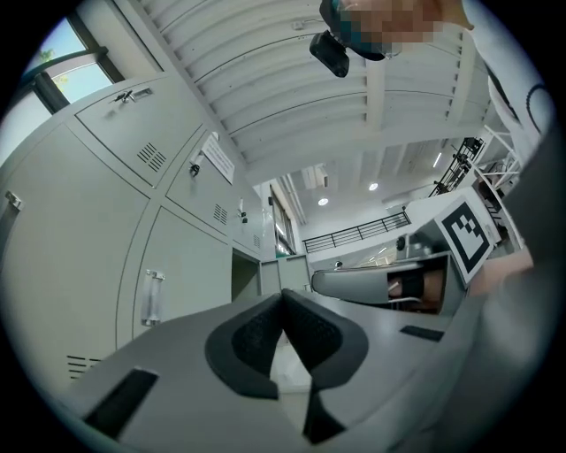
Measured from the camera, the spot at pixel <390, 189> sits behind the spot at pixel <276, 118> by 4.45 m.
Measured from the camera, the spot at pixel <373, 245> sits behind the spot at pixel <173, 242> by 5.52 m.
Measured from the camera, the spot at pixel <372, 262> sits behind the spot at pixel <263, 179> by 4.07 m.
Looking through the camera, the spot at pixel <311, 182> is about 5.39 m away.
